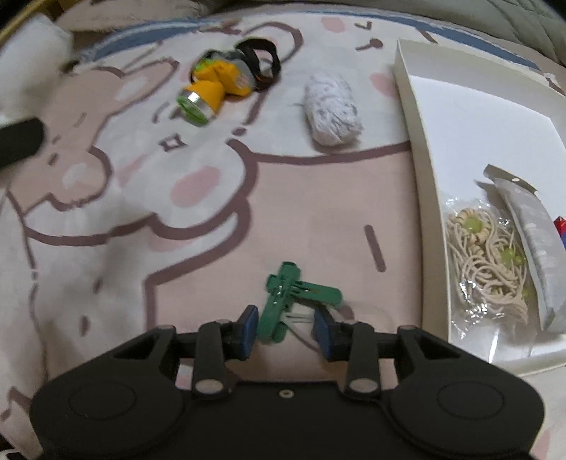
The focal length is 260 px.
the spot at (310, 233) depth from viewpoint - 19.4 cm.
the spot at (473, 123) depth from viewpoint - 21.3 cm.
the spot at (78, 131) depth from viewpoint - 29.7 cm.
the spot at (468, 79) depth from viewpoint - 22.0 cm.
